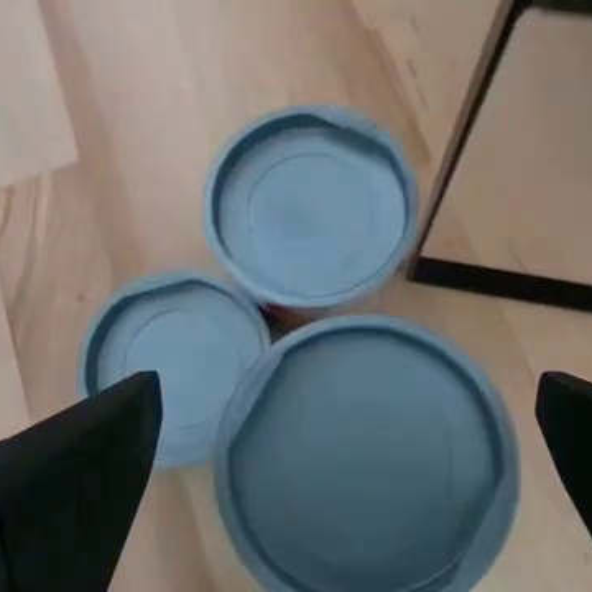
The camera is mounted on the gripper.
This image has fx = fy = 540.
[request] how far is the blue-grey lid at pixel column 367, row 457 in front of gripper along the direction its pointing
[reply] 0.6 centimetres
